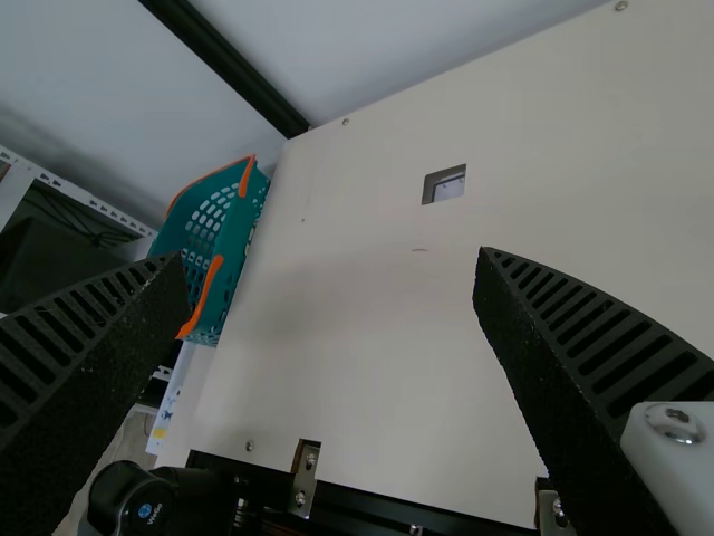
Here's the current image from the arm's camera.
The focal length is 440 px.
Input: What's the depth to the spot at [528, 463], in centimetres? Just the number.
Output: 37.4
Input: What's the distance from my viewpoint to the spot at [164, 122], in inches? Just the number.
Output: 39.4
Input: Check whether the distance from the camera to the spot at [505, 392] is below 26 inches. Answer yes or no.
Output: yes
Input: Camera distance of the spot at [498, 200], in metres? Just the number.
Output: 0.515
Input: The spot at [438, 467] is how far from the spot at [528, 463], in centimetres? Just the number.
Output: 8.5
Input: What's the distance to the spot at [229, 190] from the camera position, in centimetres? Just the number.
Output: 98.5
